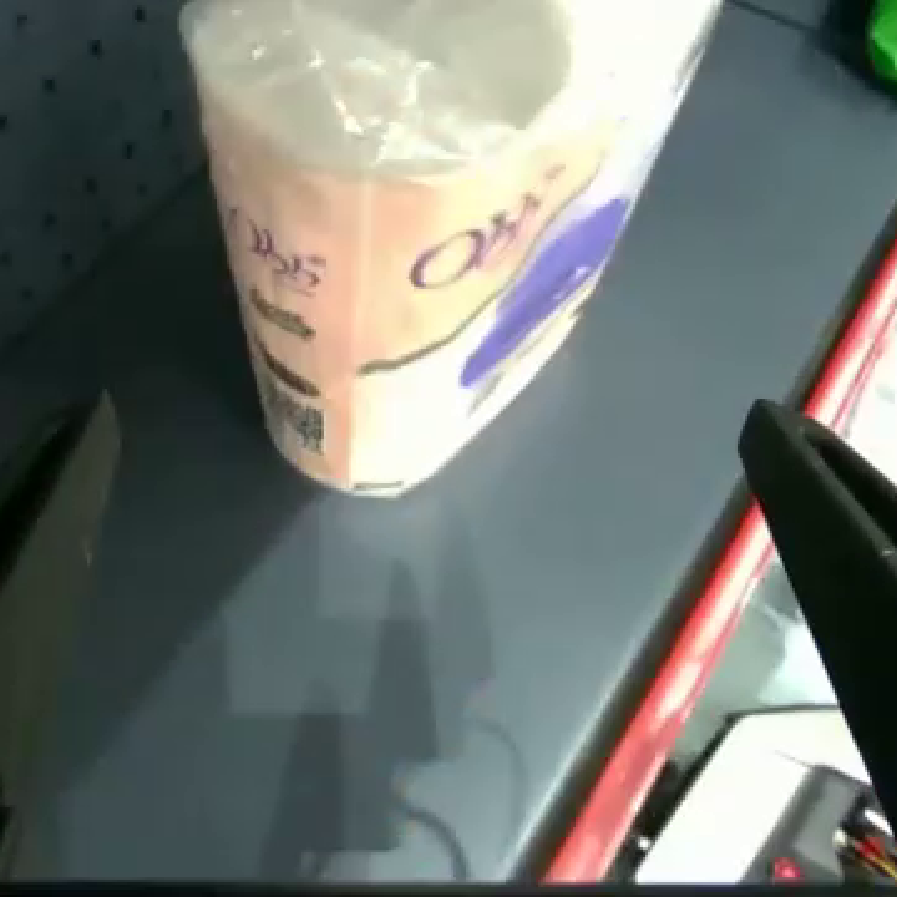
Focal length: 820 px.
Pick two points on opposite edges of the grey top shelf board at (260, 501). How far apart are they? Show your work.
Actual size ~ 29.0 cm
Edge pixels: (72, 295), (547, 814)
Size in pixels = sqrt((547 - 72)**2 + (814 - 295)**2) = 704 px
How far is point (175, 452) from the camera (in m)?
0.335
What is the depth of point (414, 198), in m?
0.158
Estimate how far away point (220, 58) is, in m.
0.155
